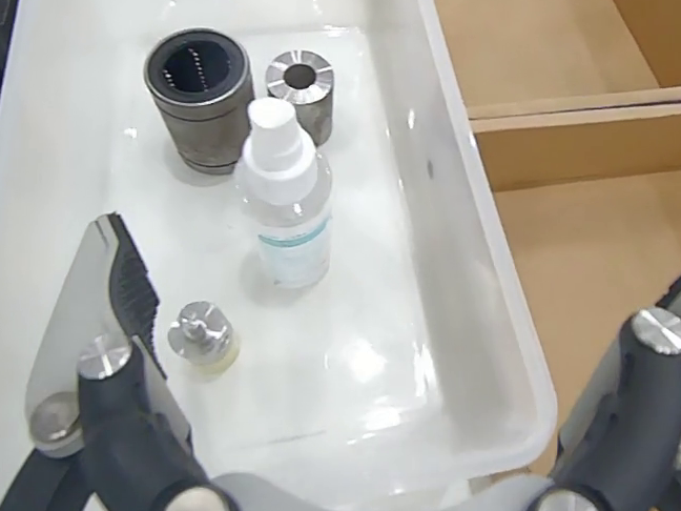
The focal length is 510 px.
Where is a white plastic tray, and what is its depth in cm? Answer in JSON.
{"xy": [401, 374], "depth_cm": 26.6}
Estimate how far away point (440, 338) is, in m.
0.268
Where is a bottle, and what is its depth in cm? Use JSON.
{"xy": [284, 178], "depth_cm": 18.8}
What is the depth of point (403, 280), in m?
0.289
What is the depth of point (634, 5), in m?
0.400
